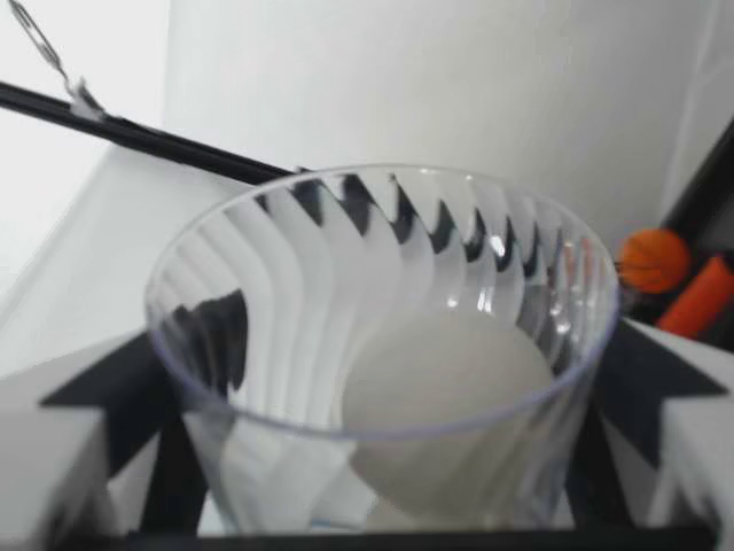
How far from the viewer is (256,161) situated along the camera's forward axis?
0.749m

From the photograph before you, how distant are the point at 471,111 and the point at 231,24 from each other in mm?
258

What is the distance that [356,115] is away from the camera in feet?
2.473

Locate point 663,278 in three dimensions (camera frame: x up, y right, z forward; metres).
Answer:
(-0.007, 0.270, 0.721)

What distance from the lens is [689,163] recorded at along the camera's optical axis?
78.2 centimetres

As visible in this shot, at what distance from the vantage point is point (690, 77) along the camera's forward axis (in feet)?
2.608

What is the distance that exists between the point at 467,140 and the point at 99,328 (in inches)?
17.25

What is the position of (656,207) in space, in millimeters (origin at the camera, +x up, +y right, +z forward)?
(73, 301, 826)

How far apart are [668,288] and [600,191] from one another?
0.144m

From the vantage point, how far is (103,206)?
74.2 cm

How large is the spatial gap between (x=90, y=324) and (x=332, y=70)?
366 mm

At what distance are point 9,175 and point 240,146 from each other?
8.84 inches

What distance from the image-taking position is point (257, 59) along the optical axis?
0.716 metres

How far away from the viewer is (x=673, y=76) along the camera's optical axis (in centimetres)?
79.1

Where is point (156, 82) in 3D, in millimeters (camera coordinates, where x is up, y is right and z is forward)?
(182, -224, 704)

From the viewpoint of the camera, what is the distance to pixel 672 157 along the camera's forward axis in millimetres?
810

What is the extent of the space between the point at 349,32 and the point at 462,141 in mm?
163

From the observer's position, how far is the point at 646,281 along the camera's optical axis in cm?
72.5
